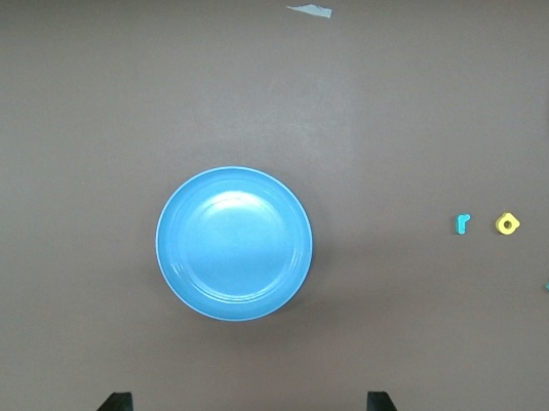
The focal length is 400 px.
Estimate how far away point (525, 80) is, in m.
0.49
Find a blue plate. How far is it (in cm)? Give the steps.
Position in the image: (233, 230)
Edge pixels: (156, 243), (311, 243)
Size in the image = 311 − 156 = 155 px
True size ≈ 19.7 cm
Depth = focal length × true size ÷ size in the image = 400 × 19.7 ÷ 155 = 50.8 cm
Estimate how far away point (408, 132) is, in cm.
50.5
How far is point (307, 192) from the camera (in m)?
0.52
